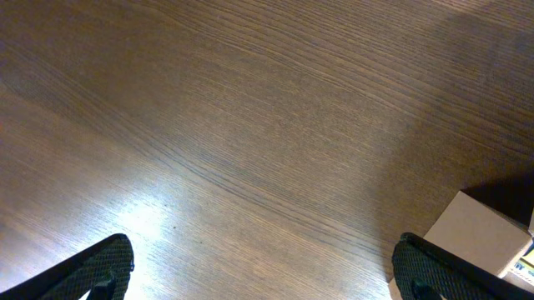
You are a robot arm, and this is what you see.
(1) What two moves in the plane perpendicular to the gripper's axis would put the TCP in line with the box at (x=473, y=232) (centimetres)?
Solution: right by 17.5 cm, down by 9.0 cm
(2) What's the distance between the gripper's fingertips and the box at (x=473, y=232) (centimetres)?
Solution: 22.3 cm
